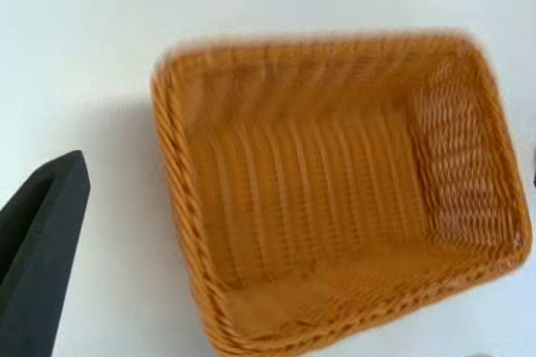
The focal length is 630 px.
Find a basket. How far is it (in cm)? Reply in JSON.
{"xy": [460, 130], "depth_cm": 51.9}
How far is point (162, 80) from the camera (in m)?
0.371
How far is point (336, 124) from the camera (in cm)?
52.5
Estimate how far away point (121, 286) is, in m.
0.428
